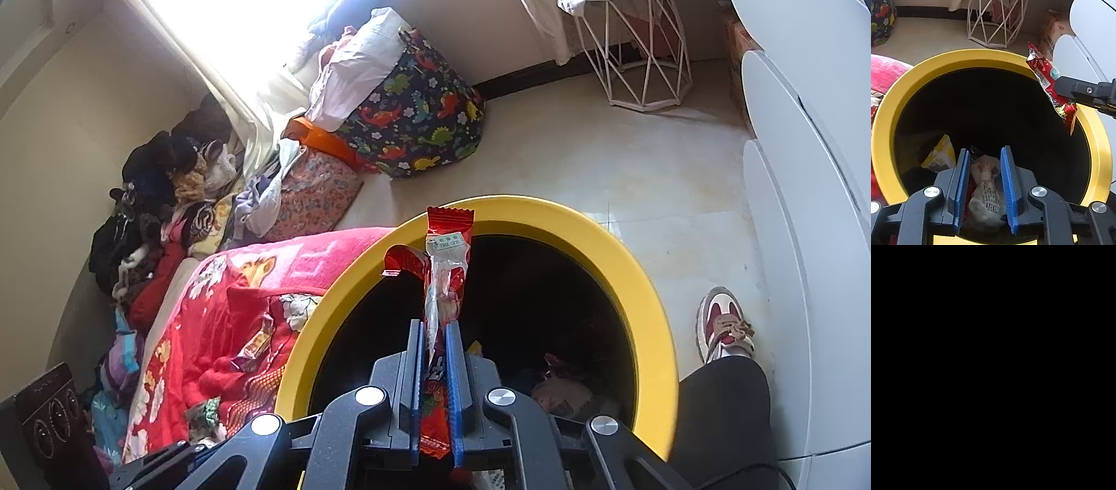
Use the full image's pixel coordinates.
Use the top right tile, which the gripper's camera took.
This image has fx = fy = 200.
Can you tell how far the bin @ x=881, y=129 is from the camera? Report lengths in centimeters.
Maybe 16.9 centimeters.
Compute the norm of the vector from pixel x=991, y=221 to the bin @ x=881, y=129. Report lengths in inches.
About 8.7 inches, straight-line.
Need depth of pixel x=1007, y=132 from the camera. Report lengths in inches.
About 14.7 inches from the camera.
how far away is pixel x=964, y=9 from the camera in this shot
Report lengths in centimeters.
Somewhere near 121.6 centimeters.
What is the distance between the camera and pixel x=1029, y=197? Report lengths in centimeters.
8.1 centimeters.
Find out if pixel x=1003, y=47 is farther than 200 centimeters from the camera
No
